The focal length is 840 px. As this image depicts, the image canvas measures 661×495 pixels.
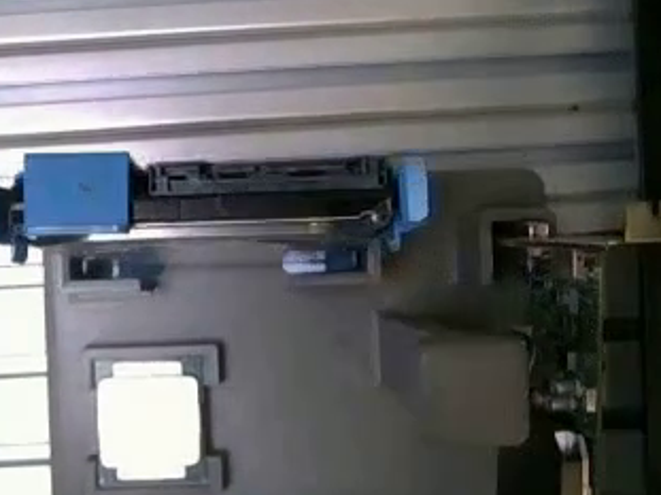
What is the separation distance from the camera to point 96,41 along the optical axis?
14.42 inches

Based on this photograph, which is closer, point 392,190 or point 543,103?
point 392,190

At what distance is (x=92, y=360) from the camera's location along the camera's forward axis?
344mm

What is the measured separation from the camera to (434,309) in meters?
0.37

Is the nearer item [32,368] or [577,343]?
[577,343]

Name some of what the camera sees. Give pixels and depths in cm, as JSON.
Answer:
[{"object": "hard drive", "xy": [205, 194], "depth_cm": 21.3}, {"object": "processor", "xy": [149, 423], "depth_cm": 34.1}, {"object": "grey fixture", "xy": [270, 391], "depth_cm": 35.9}]

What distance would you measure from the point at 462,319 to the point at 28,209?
0.21 metres

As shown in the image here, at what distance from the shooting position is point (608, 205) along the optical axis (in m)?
0.38

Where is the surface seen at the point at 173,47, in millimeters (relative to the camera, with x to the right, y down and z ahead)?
(-70, -88, 369)

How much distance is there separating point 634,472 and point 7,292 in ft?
0.95

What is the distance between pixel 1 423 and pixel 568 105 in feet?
0.94

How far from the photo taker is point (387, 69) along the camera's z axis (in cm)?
37.7

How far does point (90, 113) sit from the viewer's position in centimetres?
36.5

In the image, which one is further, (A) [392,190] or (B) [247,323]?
(B) [247,323]

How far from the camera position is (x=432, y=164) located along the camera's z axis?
37.9cm

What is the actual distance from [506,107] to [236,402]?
0.577ft

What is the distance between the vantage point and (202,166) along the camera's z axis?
214mm

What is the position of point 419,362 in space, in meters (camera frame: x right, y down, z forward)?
(0.024, 0.032, 0.231)
